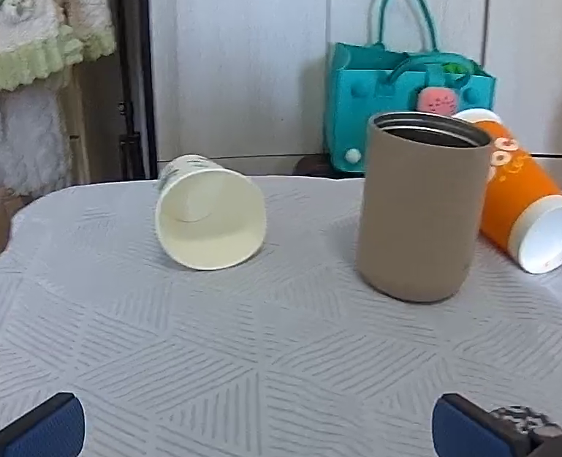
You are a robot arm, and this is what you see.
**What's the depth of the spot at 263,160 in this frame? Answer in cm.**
Its depth is about 112.5 cm.

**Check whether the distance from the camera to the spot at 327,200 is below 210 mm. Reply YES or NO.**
NO

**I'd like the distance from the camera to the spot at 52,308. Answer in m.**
It's roughly 0.312 m from the lens.

